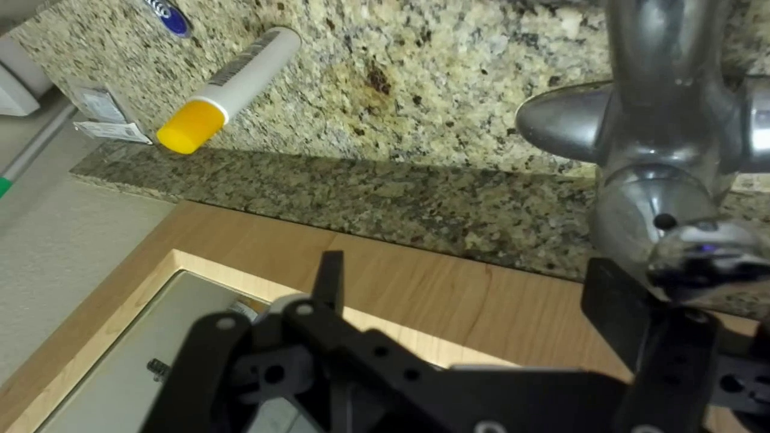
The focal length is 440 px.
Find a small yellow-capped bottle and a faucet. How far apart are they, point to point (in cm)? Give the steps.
Small yellow-capped bottle: pixel (242, 79), depth ≈ 27.8 cm
Faucet: pixel (669, 131), depth ≈ 16.5 cm
Offset across the image ≈ 20.4 cm
Depth offset = 27.8 - 16.5 = 11.3 cm
Total distance = sqrt(offset across the image^2 + depth offset^2) = sqrt(20.4^2 + 11.3^2) = 23.3 cm
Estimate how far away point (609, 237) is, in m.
0.182
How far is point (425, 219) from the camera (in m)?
0.307
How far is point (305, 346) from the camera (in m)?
0.106
